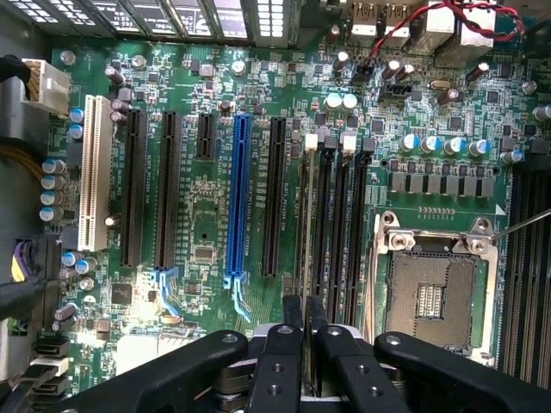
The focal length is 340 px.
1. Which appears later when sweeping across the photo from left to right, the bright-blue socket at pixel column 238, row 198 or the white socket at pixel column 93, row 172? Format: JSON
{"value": "the bright-blue socket"}
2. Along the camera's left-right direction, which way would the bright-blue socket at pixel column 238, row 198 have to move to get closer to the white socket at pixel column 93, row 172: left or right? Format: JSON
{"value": "left"}
